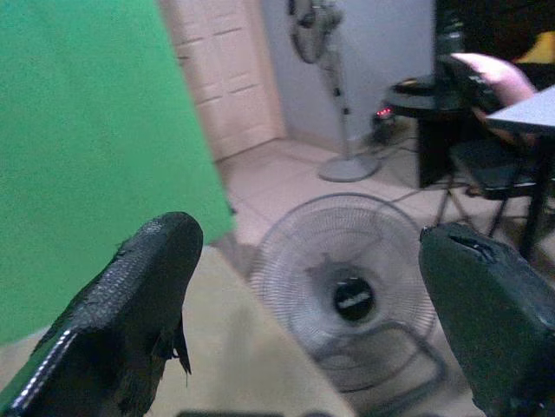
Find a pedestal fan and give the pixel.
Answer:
(316, 35)

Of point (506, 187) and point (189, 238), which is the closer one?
point (189, 238)

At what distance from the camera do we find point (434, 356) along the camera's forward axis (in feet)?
2.897

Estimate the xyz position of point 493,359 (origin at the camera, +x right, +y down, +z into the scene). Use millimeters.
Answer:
(42, 30, 69)

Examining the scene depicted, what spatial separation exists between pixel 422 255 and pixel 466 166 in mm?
937

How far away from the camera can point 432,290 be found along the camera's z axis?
3.69 inches

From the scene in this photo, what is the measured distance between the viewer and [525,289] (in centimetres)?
6.4

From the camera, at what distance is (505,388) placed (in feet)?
0.216

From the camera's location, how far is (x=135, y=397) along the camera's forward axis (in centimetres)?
6.6

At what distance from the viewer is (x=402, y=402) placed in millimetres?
819

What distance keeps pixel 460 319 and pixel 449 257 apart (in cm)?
1.4

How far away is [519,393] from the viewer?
63mm

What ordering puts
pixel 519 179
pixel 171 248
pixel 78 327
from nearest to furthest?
1. pixel 78 327
2. pixel 171 248
3. pixel 519 179

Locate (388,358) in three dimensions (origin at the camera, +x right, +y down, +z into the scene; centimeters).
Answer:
(26.8, 36.9, 86.1)

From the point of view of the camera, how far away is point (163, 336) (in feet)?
0.242

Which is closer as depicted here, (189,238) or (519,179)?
(189,238)

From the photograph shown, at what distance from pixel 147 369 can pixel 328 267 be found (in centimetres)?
76.3

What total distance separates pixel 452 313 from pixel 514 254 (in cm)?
2.0
